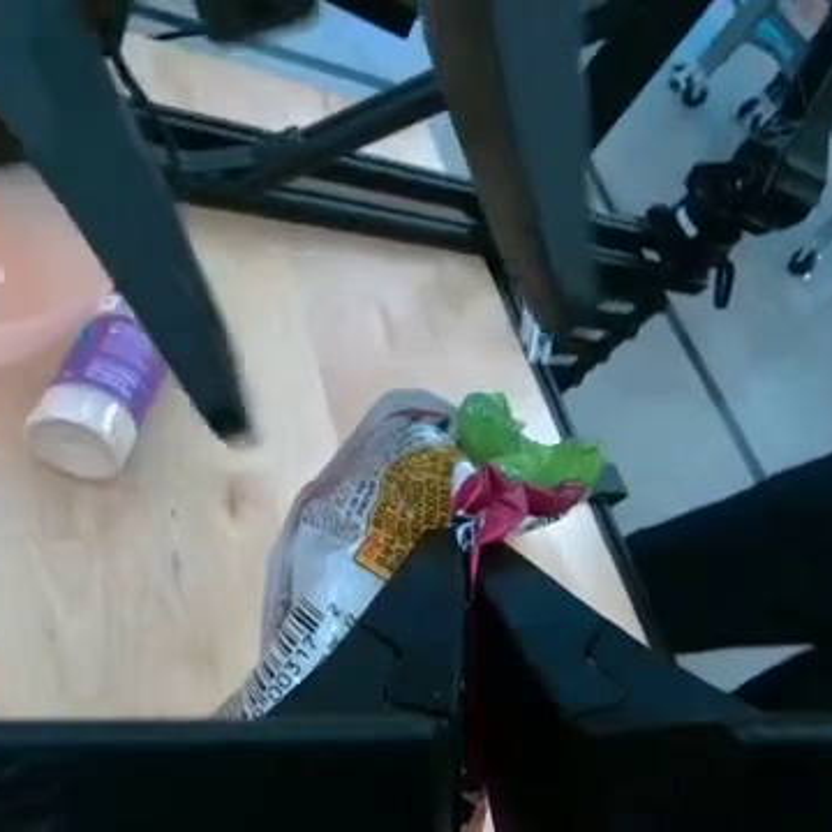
[request] If this photo were placed immediately to the right of another photo, would the white cap located at (x=79, y=426) be closer to the join than to this photo's outer edge?
[A] no
[B] yes
[reply] B
[request] The white cap located at (x=79, y=426) should sit in the middle of the final image. Trimming is not allowed, only adding canvas: which side, right or left?
[A] right
[B] left
[reply] B
